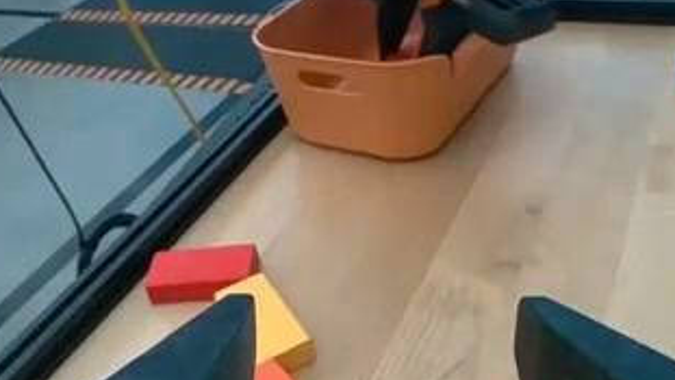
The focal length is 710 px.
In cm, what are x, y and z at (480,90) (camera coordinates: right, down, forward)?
(10.1, -7.0, 50.4)

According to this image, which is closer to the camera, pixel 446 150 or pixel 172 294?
pixel 172 294

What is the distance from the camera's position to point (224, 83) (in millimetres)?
2503

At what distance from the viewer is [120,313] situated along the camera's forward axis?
0.389m

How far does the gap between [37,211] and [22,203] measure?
0.278ft

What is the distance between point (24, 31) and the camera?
329.3 centimetres

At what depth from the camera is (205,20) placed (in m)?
3.036

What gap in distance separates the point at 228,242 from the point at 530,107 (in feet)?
0.772

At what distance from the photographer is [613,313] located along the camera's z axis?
1.114ft

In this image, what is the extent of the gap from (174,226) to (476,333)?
201 millimetres

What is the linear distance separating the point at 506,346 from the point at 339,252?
0.115 meters

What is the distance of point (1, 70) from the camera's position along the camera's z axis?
2.962 meters

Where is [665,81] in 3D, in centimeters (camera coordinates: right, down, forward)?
(23.2, -7.7, 50.6)

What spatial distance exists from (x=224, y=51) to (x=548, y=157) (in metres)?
2.414

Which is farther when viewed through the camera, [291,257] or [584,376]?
[291,257]

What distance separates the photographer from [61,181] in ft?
7.050

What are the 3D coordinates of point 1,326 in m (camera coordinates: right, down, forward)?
(-0.797, 0.324, 1.631)

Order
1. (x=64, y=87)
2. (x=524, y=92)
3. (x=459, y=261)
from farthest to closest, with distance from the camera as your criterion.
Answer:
(x=64, y=87) → (x=524, y=92) → (x=459, y=261)

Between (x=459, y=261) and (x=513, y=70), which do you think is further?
(x=513, y=70)

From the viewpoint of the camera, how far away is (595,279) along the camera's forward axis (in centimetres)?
36.0

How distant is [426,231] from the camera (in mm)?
411

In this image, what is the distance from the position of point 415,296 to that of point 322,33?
268mm

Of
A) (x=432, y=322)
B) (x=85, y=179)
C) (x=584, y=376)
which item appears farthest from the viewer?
(x=85, y=179)
